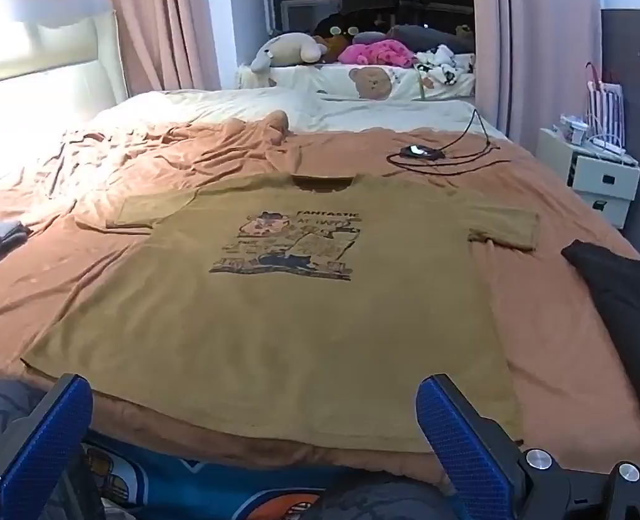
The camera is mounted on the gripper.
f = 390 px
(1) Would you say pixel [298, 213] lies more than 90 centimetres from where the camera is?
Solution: No
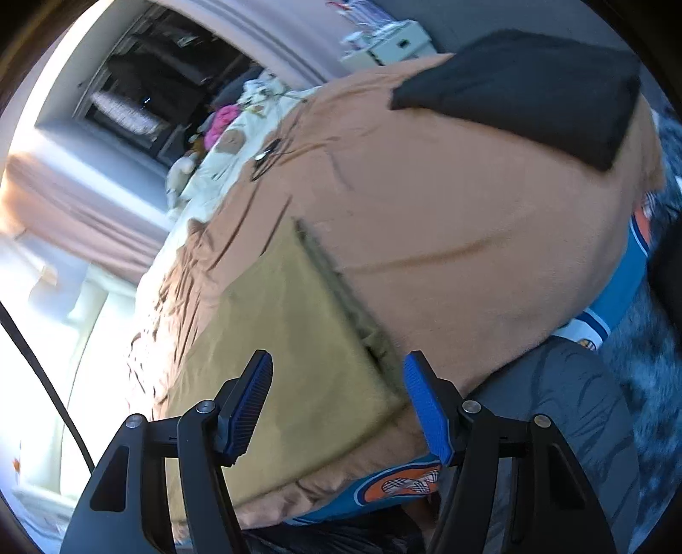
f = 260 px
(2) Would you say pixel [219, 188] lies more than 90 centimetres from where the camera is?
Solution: Yes
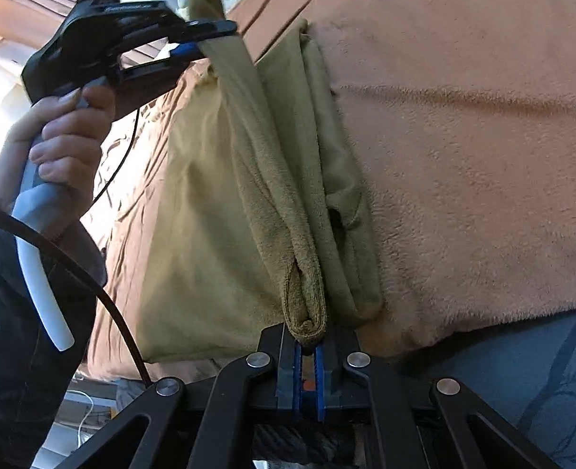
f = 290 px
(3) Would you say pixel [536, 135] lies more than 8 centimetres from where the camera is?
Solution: Yes
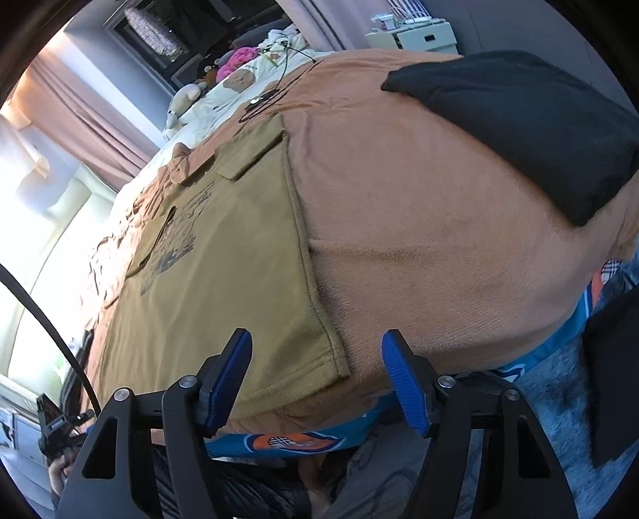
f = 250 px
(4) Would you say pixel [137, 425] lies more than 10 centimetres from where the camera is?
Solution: No
